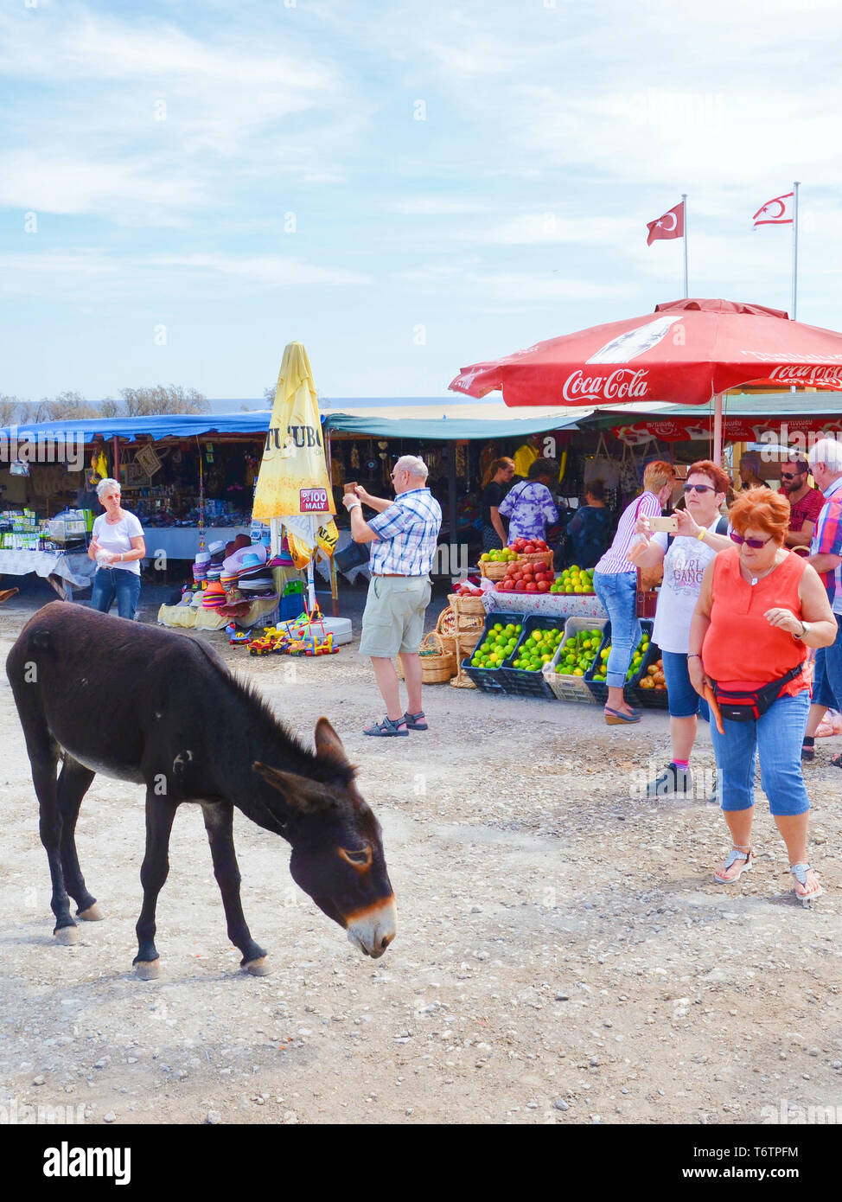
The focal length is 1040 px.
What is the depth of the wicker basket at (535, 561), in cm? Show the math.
Opposite edges: (515, 561), (553, 560)
Real size: about 35.4 cm
Size in the image = sqrt((553 - 515)^2 + (561 - 560)^2) = 38 px
Distance from the camera = focal length * real size / size in the image = 1040 * 35.4 / 38 = 968.8 cm
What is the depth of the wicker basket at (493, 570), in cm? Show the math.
Opposite edges: (478, 565), (509, 565)
Real size: about 29.1 cm
Size in the image = 509 - 478 = 31 px
Distance from the camera = focal length * real size / size in the image = 1040 * 29.1 / 31 = 976.3 cm
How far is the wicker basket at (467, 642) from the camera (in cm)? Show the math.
Opposite edges: (483, 626), (458, 662)
Real size: about 39.8 cm
Size in the image = sqrt((483 - 458)^2 + (662 - 626)^2) = 44 px
Distance from the camera = focal length * real size / size in the image = 1040 * 39.8 / 44 = 940.7 cm
